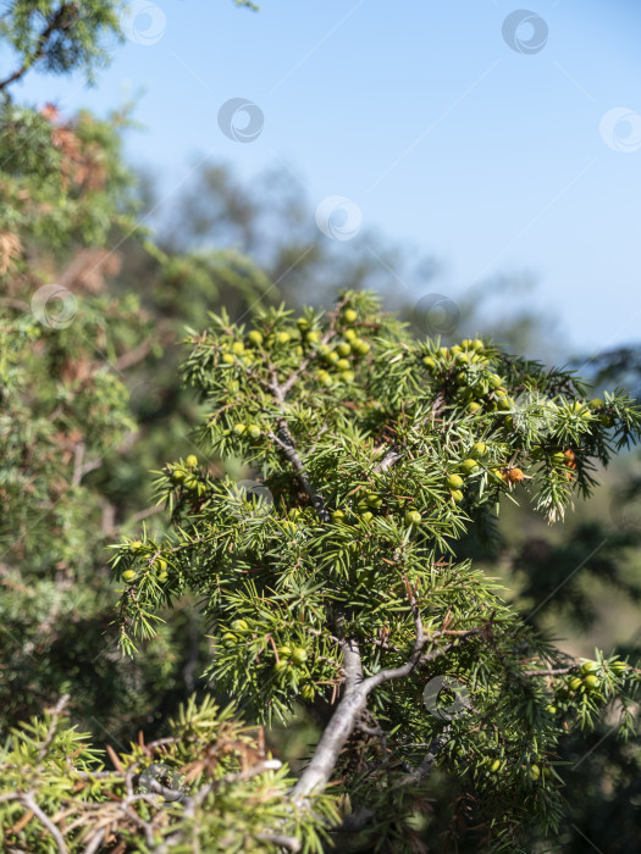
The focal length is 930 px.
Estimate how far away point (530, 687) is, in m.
0.62
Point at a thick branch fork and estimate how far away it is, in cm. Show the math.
Position in the image: (353, 706)
Opposite edges: (294, 799), (416, 604)
Apparent size = sqrt((416 - 294)^2 + (799 - 604)^2) = 230 px
Real size: about 15.0 cm
Depth = focal length * real size / apparent size = 930 * 15.0 / 230 = 60.7 cm
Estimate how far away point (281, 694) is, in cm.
65.6
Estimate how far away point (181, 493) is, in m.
0.76
